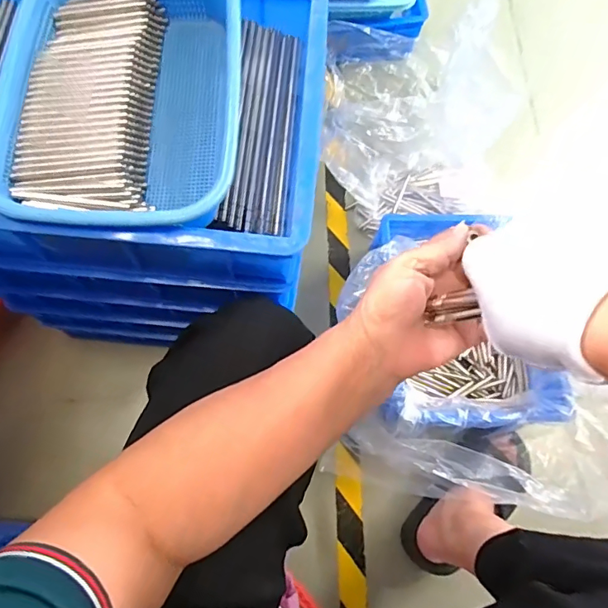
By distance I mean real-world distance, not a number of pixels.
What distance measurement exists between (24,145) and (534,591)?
59.4 centimetres

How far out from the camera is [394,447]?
76.1 centimetres

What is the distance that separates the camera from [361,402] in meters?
0.35

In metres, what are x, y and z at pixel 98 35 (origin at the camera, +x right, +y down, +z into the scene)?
(-0.200, -0.260, 0.430)

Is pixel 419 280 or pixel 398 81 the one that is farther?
pixel 398 81

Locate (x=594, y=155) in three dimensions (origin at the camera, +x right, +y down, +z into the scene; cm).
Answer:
(82.2, -43.1, 144.1)

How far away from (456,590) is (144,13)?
0.83m

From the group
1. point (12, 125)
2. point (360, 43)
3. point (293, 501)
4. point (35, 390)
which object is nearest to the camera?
point (12, 125)

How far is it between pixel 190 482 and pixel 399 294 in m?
0.19

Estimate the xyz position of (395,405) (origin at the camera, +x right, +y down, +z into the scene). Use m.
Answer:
(0.129, 0.146, 0.727)

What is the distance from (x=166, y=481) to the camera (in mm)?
304

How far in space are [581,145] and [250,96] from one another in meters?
1.34

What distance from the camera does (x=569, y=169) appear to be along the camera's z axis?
150.4 centimetres

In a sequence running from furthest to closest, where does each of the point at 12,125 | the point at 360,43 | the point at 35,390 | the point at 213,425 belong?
the point at 360,43
the point at 35,390
the point at 12,125
the point at 213,425

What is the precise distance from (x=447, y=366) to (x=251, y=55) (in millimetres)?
617

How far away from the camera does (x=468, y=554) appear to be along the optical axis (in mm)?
643

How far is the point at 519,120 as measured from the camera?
1000 millimetres

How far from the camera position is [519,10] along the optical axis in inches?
54.80

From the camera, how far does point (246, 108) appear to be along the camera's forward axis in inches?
18.14

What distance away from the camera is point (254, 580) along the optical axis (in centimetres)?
44.1

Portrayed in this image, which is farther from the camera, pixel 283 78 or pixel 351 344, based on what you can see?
pixel 283 78

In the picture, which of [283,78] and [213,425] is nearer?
[213,425]

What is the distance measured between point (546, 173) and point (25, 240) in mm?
1536
